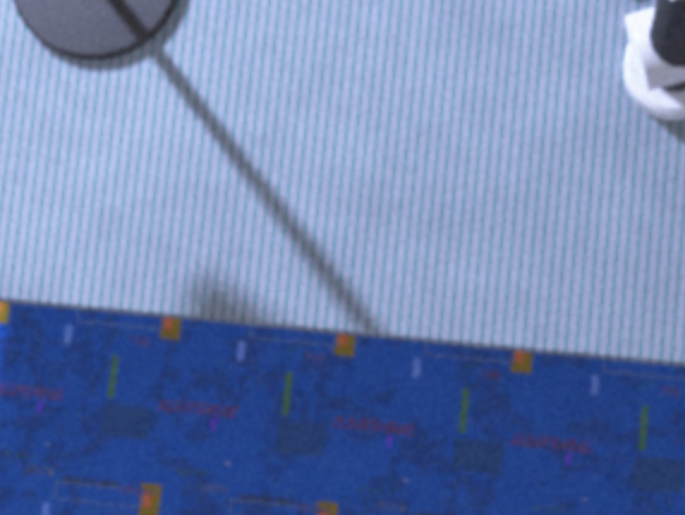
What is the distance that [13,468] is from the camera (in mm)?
2362

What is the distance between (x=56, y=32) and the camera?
5.298ft

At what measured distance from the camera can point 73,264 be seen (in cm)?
160.7

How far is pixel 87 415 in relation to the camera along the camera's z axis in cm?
235.7
